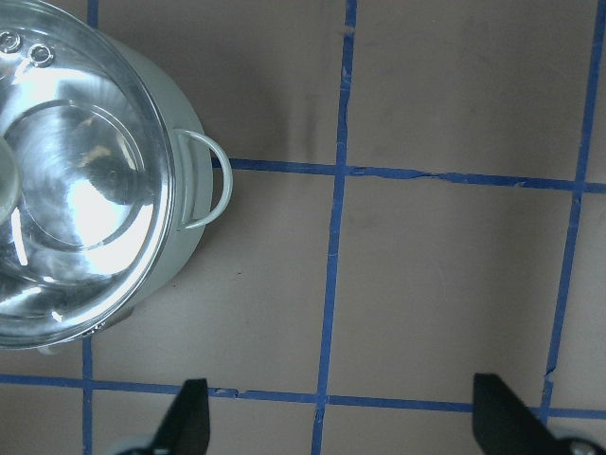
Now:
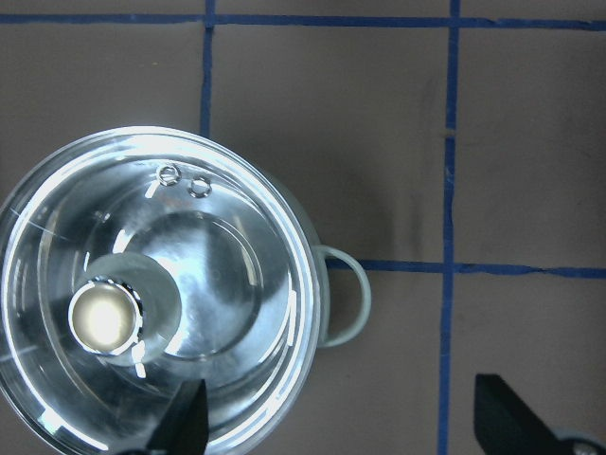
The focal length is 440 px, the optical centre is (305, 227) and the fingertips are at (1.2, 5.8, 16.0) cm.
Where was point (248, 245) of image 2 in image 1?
[123, 128]
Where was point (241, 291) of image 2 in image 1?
[121, 174]
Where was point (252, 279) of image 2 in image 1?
[132, 163]
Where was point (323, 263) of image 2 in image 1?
[187, 148]
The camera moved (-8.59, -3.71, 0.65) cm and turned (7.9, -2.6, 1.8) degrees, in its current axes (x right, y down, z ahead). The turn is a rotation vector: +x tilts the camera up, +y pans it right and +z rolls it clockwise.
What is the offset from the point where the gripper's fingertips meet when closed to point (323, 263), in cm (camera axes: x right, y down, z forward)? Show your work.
Match in image 1: (187, 148)
Lens distortion: small
Corrected for the turn = (187, 148) rotated by (-7.9, 2.6, -1.8) degrees = (208, 213)
Parallax in x = 208 - 323 = -115 px
Pixels from centre = 208 - 305 = -97 px
Depth = (focal length × move right - pixels from centre × move ahead) / parallax = (440 × (-8.59) - (-97) × 0.65) / (-115) = (-3779.6 - (-63.05)) / (-115) = -3716.55 / (-115) = 32.3 cm
Right of the camera = (x - centre x) × depth / focal length = (323 - 305) × 32.3 / 440 = 1.3 cm
Down from the camera = (y - centre y) × depth / focal length = (263 - 227) × 32.3 / 440 = 2.6 cm
From the fingertips = (right, down, depth) - fingertips = (1.3, 2.6, 32.3) - (1.2, 5.8, 16.0) = (0.1, -3.2, 16.3) cm
If I closed now, would that point be between the fingertips? no
